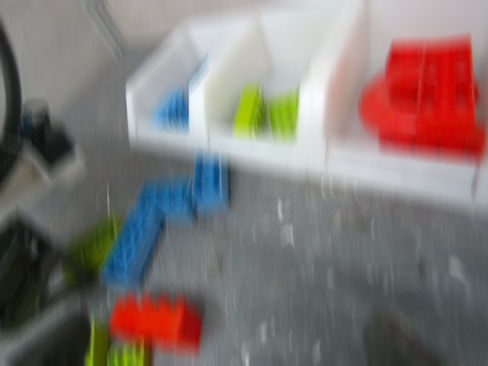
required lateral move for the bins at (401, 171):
right
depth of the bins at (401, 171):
19.3 cm
